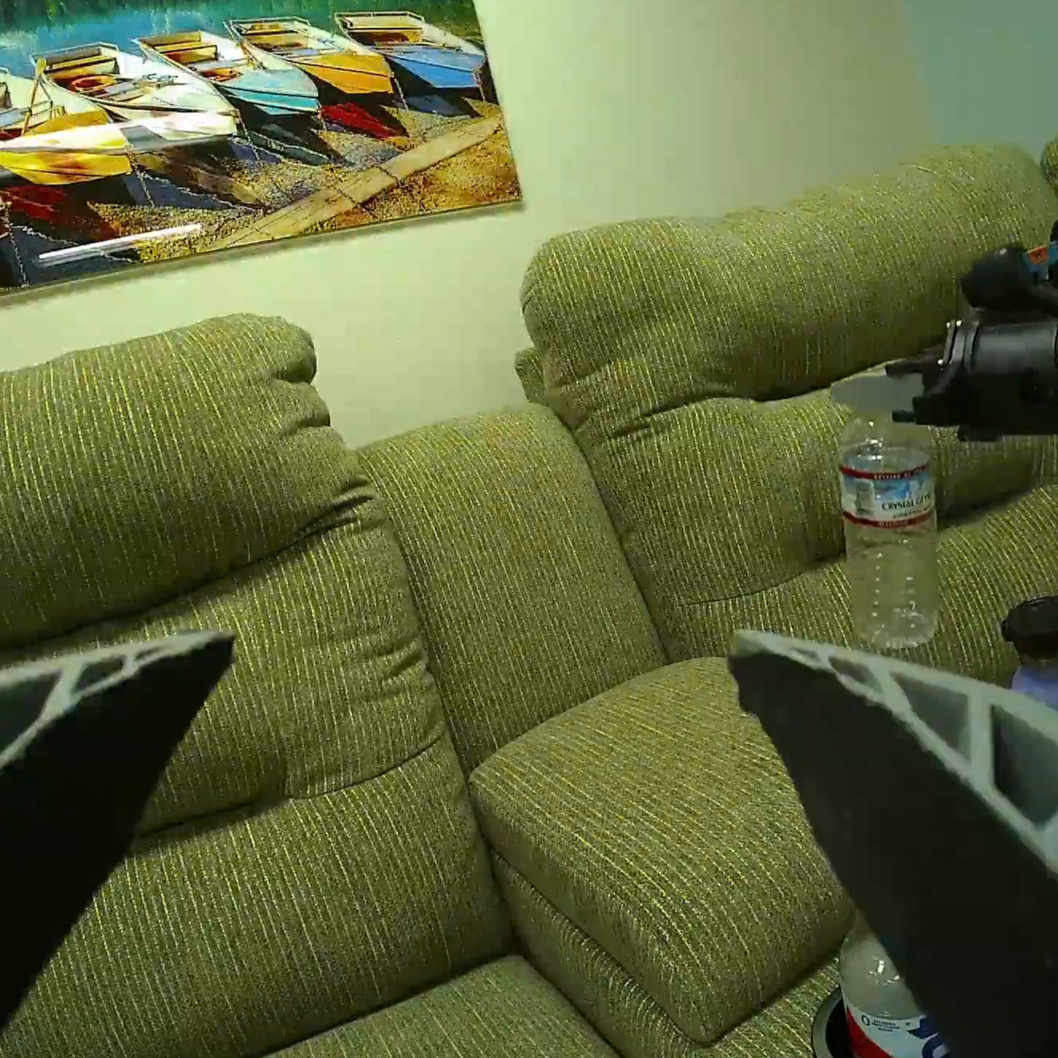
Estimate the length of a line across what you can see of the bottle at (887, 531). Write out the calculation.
Physical size ~ 5.9 cm
Edges: (845, 534), (936, 528)
Size in pixels = sqrt((936 - 845)**2 + (534 - 528)**2) = 91 px
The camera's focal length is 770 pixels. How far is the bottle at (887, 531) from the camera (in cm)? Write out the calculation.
Distance = focal length * physical size / size in pixels = 770 * 5.9 / 91 = 49.9 cm
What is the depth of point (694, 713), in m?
0.666
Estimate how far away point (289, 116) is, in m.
1.143
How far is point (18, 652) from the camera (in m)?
0.647
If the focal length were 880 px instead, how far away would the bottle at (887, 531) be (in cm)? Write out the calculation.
Distance = focal length * physical size / size in pixels = 880 * 5.9 / 91 = 57.1 cm
